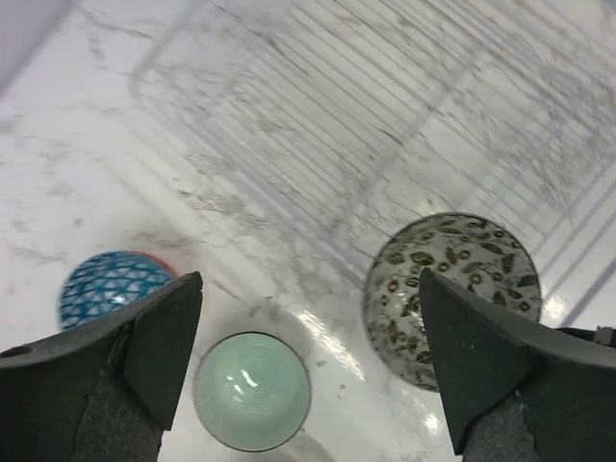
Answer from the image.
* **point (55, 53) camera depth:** 43.8 centimetres
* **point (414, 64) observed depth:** 41.3 centimetres
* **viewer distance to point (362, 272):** 40.9 centimetres
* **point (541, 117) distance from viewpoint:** 40.4 centimetres
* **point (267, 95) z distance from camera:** 42.2 centimetres
